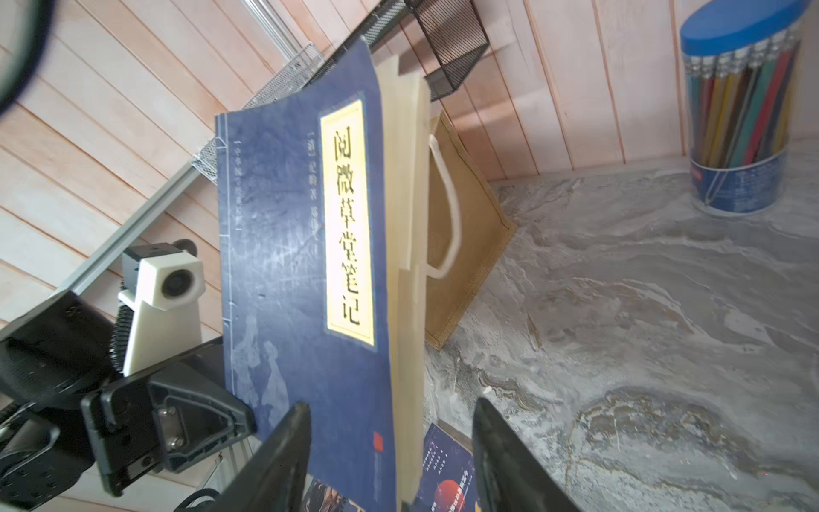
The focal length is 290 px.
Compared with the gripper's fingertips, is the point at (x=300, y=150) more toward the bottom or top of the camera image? top
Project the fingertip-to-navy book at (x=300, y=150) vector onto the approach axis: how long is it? ~86 mm
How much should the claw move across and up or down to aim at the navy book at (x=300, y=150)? 48 mm left / 66 mm up
